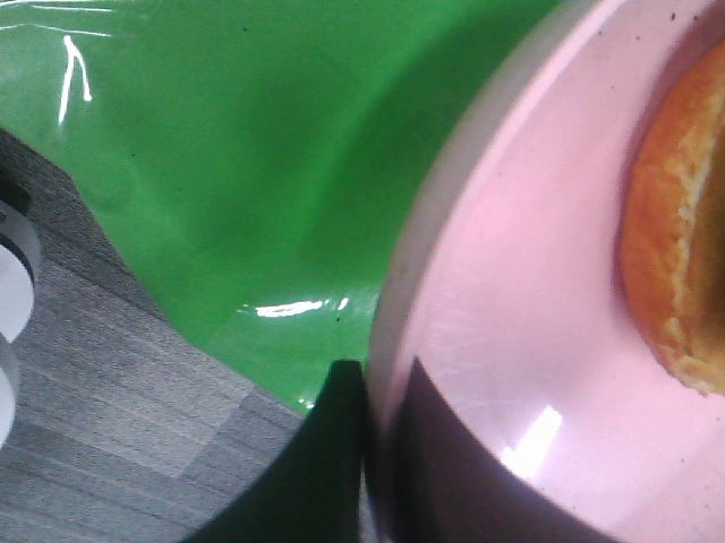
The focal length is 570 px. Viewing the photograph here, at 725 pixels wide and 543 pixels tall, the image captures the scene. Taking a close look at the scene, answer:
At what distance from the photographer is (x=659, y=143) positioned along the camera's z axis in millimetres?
129

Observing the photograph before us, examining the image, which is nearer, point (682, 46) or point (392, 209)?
point (682, 46)

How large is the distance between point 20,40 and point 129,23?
0.092 feet

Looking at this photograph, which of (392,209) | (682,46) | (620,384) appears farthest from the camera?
(392,209)

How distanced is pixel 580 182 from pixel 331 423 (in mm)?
79

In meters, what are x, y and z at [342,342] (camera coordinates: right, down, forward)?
(-0.008, 0.038, 0.232)

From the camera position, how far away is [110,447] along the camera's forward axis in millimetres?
788

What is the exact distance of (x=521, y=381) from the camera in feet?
0.454

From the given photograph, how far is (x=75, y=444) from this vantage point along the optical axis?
76.6 cm

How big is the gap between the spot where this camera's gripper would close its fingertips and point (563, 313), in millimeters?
54

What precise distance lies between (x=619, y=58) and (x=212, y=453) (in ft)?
2.863

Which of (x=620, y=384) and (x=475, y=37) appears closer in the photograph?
(x=620, y=384)

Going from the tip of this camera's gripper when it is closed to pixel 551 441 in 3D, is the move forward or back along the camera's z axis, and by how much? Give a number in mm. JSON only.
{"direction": "forward", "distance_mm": 27}

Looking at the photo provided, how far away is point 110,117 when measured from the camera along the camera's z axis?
0.546ft

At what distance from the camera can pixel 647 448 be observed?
0.158 meters

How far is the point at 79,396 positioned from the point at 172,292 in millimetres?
650

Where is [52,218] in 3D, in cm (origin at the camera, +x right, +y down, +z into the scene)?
(-35.2, -3.6, 64.9)

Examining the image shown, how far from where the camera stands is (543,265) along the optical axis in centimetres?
13.0

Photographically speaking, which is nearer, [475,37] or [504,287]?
[504,287]

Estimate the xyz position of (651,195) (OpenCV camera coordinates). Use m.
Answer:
(0.066, -0.013, 0.131)

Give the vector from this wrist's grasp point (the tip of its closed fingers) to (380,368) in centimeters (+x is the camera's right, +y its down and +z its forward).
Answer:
(0.3, -1.1, -2.3)

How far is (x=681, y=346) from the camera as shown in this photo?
0.138m

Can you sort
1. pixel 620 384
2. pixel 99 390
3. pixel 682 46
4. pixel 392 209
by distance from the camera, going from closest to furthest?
pixel 682 46 < pixel 620 384 < pixel 392 209 < pixel 99 390

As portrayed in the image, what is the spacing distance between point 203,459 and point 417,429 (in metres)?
0.866

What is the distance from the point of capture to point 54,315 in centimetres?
68.8

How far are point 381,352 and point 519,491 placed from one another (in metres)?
0.032

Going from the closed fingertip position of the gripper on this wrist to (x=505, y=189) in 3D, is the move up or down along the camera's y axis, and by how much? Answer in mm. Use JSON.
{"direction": "up", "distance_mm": 44}
